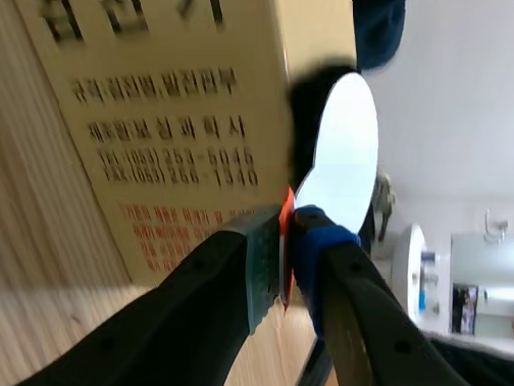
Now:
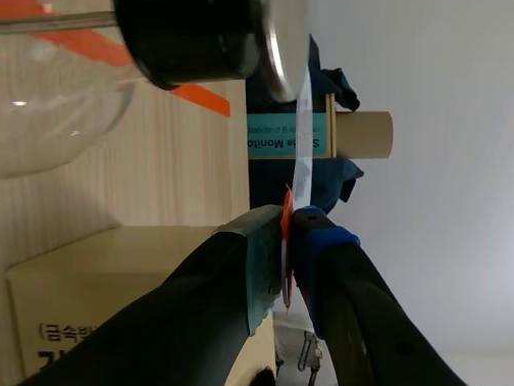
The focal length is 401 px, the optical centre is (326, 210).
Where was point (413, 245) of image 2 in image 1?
[502, 74]
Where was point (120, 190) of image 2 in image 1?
out of view
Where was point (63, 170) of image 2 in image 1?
out of view
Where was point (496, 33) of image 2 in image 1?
out of view
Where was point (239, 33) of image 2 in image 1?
moved
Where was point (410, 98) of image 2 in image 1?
out of view
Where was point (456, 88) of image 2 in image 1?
out of view
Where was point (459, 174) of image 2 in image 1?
out of view
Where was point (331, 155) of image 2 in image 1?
out of view
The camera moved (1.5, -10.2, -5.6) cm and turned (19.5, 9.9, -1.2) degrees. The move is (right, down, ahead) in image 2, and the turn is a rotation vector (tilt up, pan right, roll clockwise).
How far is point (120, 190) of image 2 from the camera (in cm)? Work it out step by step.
Same point in image 1: out of view, so can't triangulate
Depth by eye: about 28.7 cm
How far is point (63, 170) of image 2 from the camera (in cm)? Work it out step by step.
Same point in image 1: out of view, so can't triangulate
Depth by eye: about 23.3 cm
